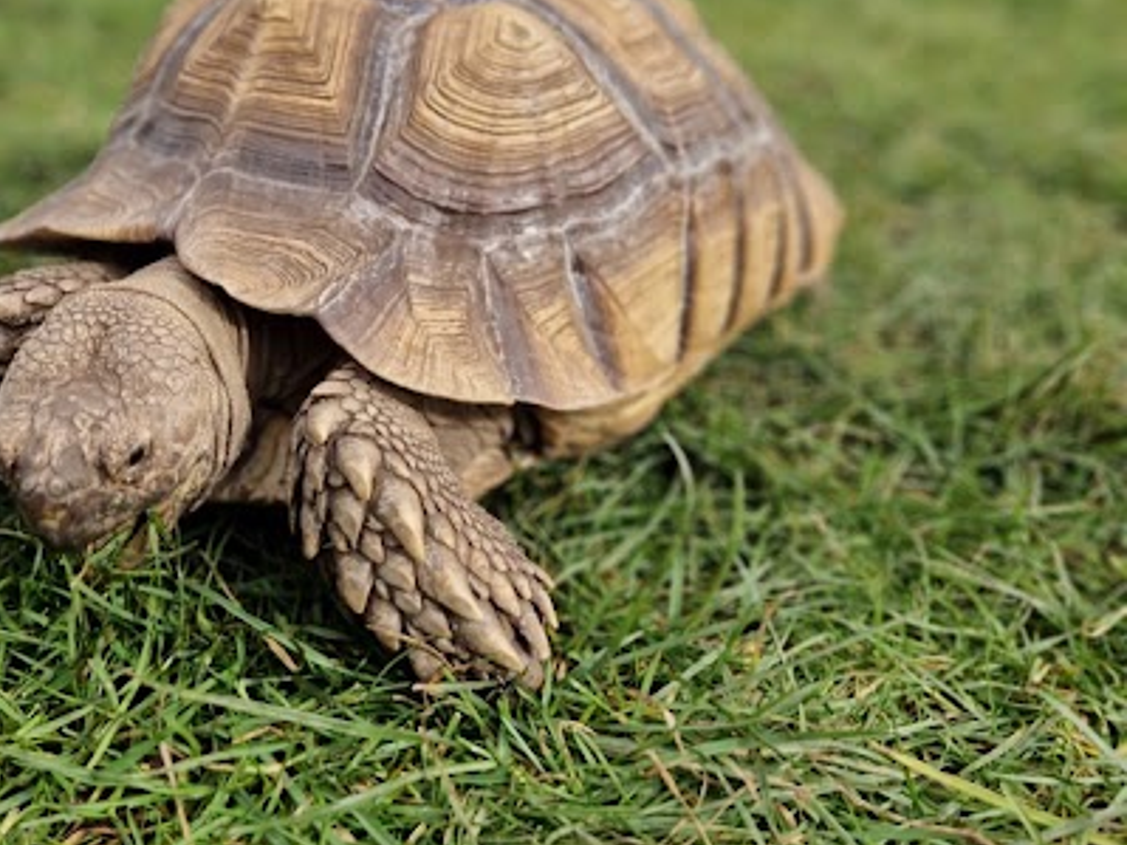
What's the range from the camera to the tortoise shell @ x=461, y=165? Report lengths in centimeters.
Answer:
104.8
